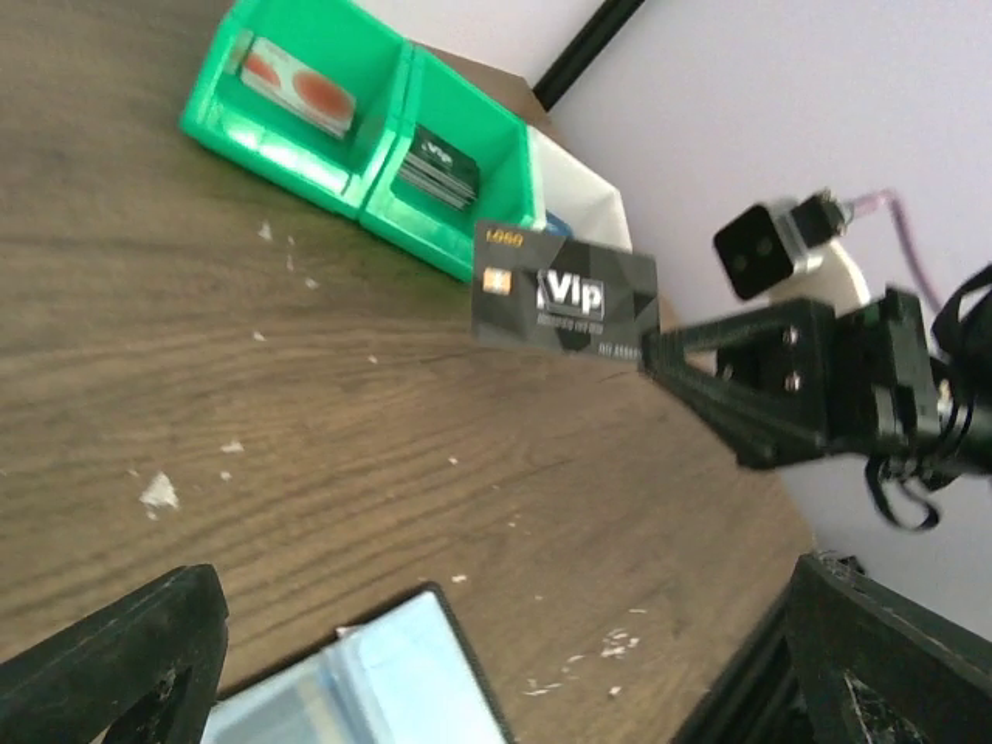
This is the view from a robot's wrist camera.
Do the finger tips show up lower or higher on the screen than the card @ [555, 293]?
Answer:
In the picture, the finger tips appear lower than the card @ [555, 293].
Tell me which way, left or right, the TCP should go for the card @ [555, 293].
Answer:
The answer is right.
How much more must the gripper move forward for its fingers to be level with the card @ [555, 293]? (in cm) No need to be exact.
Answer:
Around 17 cm forward.
